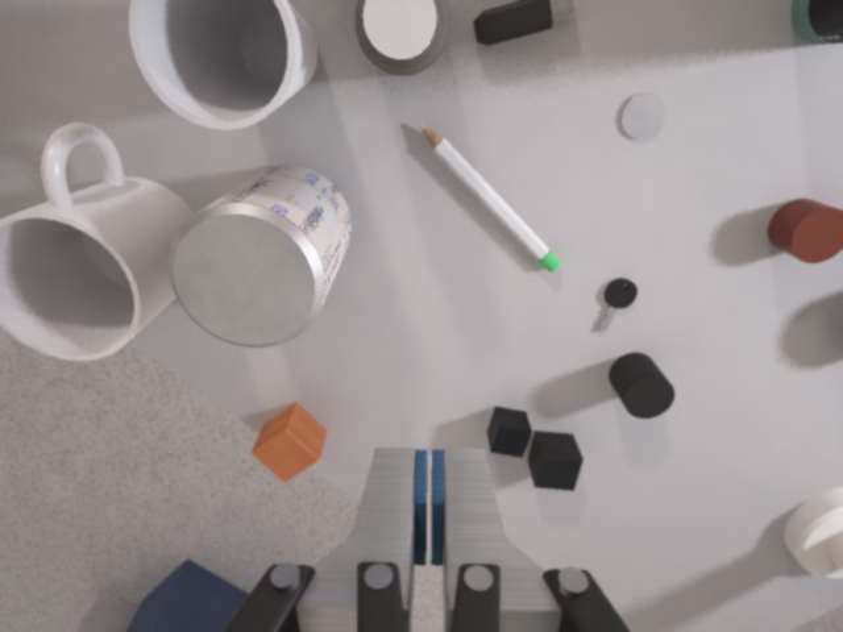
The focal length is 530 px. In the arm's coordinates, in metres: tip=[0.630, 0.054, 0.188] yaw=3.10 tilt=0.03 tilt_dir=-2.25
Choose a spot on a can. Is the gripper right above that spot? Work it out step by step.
Can: at (262, 257)
Where the gripper would land: (425, 212)
Gap right in the picture ≈ -0.075 m
Gap up in the picture ≈ 0.007 m (measured parallel to the ground, though from here the point appears below the landing spot)
Picture right, in the arm's axes = (cos(yaw), sin(yaw)) = (cos(3.10), sin(3.10)) = (-0.999, 0.042)
Picture up, in the arm's axes = (-sin(yaw), cos(yaw)) = (-0.042, -0.999)
Move = gap right × picture right + gap up × picture up = -0.075 × (-0.999, 0.042) + 0.007 × (-0.042, -0.999) = (0.075, -0.010) m
New position = tip + move = (0.630, 0.054) + (0.075, -0.010) = (0.705, 0.044) m
Distance to move = √(0.075² + (-0.010)²) = 0.076 m
Lined up (within 0.02 m)? 0.076 ≥ 0.02, so no
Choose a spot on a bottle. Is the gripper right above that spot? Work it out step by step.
Bottle: at (402, 33)
Where the gripper would land: (425, 212)
Gap right in the picture ≈ -0.010 m
Gap up in the picture ≈ 0.099 m
Picture right, in the arm's axes = (cos(yaw), sin(yaw)) = (cos(3.10), sin(3.10)) = (-0.999, 0.042)
Picture up, in the arm's axes = (-sin(yaw), cos(yaw)) = (-0.042, -0.999)
Move = gap right × picture right + gap up × picture up = -0.010 × (-0.999, 0.042) + 0.099 × (-0.042, -0.999) = (0.006, -0.099) m
New position = tip + move = (0.630, 0.054) + (0.006, -0.099) = (0.636, -0.045) m
Distance to move = √(0.006² + (-0.099)²) = 0.099 m
Lined up (within 0.02 m)? 0.099 ≥ 0.02, so no
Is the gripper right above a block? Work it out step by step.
Block: at (509, 432)
Where the gripper would land: (425, 212)
Gap right in the picture ≈ 0.062 m
Gap up in the picture ≈ -0.159 m
Picture right, in the arm's axes = (cos(yaw), sin(yaw)) = (cos(3.10), sin(3.10)) = (-0.999, 0.042)
Picture up, in the arm's axes = (-sin(yaw), cos(yaw)) = (-0.042, -0.999)
Move = gap right × picture right + gap up × picture up = 0.062 × (-0.999, 0.042) + (-0.159) × (-0.042, -0.999) = (-0.055, 0.161) m
New position = tip + move = (0.630, 0.054) + (-0.055, 0.161) = (0.575, 0.215) m
Distance to move = √((-0.055)² + 0.161²) = 0.170 m
Lined up (within 0.02 m)? 0.170 ≥ 0.02, so no
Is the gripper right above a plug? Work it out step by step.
Plug: at (520, 19)
Where the gripper would land: (425, 212)
Gap right in the picture ≈ 0.052 m
Gap up in the picture ≈ 0.109 m
Picture right, in the arm's axes = (cos(yaw), sin(yaw)) = (cos(3.10), sin(3.10)) = (-0.999, 0.042)
Picture up, in the arm's axes = (-sin(yaw), cos(yaw)) = (-0.042, -0.999)
Move = gap right × picture right + gap up × picture up = 0.052 × (-0.999, 0.042) + 0.109 × (-0.042, -0.999) = (-0.057, -0.107) m
New position = tip + move = (0.630, 0.054) + (-0.057, -0.107) = (0.573, -0.053) m
Distance to move = √((-0.057)² + (-0.107)²) = 0.121 m
Lined up (within 0.02 m)? 0.121 ≥ 0.02, so no
